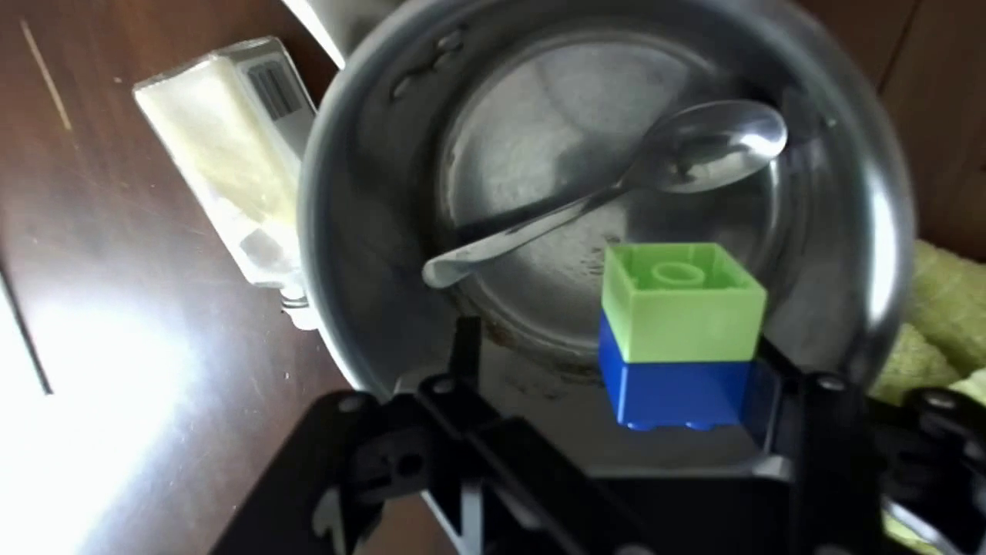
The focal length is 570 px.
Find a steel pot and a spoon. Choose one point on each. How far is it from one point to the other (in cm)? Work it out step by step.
Steel pot: at (494, 101), depth ≈ 20.3 cm
Spoon: at (717, 141), depth ≈ 18.0 cm
Offset across the image ≈ 7.4 cm
Depth offset = 20.3 - 18.0 = 2.3 cm
Straight-line distance = √(offset across the image² + depth offset²) = √(7.4² + 2.3²) = 7.7 cm
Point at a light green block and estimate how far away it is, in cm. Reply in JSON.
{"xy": [682, 295], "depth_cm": 13.8}
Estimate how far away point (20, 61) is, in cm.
23.8
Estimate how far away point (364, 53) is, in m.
0.14
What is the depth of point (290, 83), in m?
0.21
